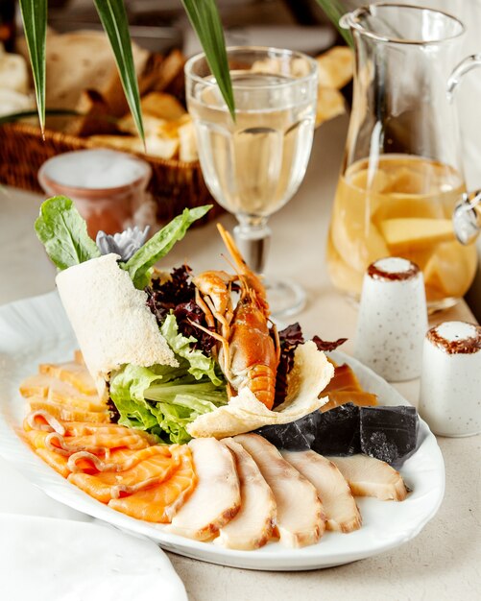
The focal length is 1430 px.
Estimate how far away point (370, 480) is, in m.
0.711
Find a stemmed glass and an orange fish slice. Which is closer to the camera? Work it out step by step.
Stemmed glass: at (256, 146), depth ≈ 88.5 cm
Orange fish slice: at (128, 477), depth ≈ 71.2 cm
Depths: 71.2 < 88.5
Closer: orange fish slice
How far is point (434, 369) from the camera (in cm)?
77.4
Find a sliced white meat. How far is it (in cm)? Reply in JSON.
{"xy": [287, 493], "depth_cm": 69.2}
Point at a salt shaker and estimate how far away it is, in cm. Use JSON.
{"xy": [392, 319], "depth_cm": 82.2}
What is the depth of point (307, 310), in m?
0.928
